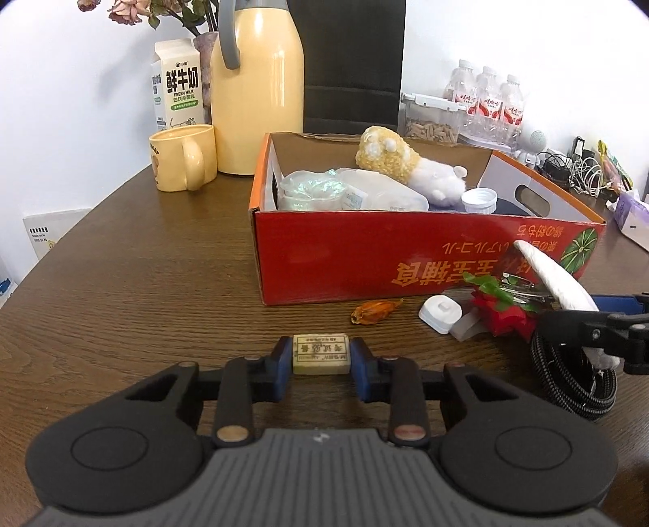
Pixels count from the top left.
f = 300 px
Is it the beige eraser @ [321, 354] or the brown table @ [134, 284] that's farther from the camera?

The brown table is further away.

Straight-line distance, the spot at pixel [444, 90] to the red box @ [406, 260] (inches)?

Estimated: 22.3 in.

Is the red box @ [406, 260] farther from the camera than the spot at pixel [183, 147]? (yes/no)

no

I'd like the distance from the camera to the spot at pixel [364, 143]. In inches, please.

Roughly 11.6 in from the viewpoint.

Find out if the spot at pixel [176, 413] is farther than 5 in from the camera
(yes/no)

no

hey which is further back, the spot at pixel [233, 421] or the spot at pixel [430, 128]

The spot at pixel [430, 128] is the farther one.

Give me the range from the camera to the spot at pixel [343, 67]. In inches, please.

17.2 in, roughly.

